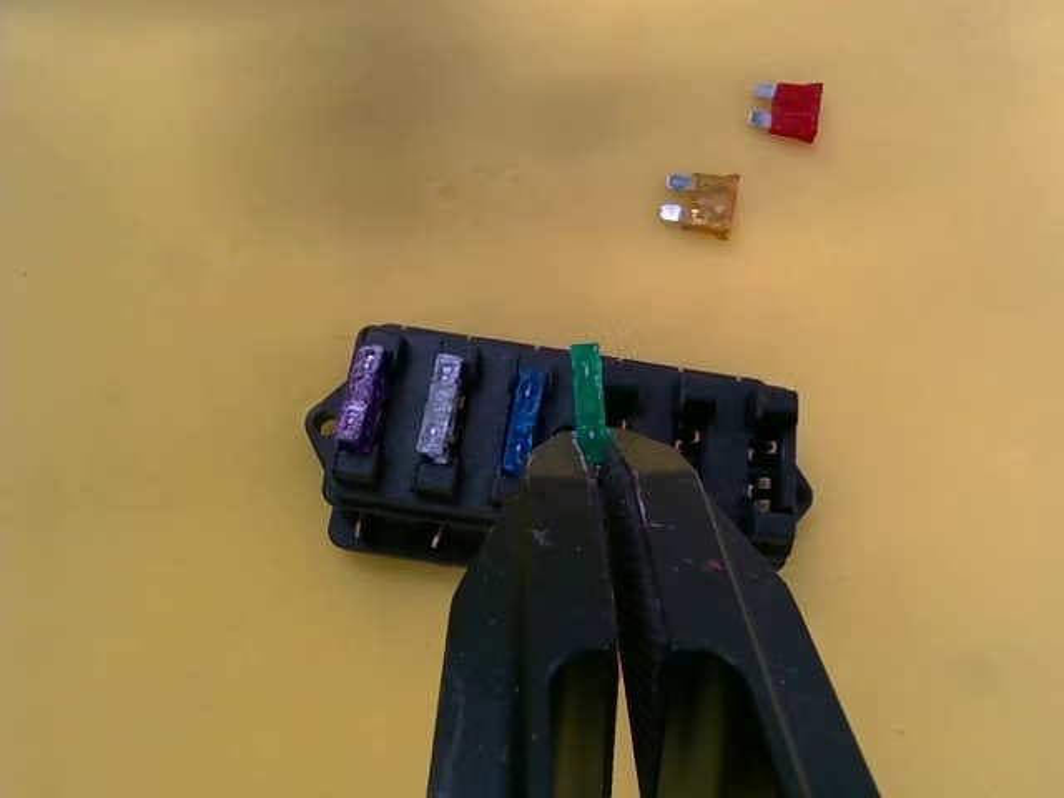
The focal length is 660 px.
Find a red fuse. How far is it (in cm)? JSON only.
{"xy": [785, 112], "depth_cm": 18.0}
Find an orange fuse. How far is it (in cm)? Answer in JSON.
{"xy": [707, 203], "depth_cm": 17.2}
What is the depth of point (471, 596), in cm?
6.7
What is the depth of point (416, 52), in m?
0.19
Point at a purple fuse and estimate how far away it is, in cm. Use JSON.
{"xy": [363, 401], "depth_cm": 11.8}
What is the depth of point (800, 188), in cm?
18.1
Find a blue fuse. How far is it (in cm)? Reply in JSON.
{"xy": [527, 418], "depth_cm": 12.0}
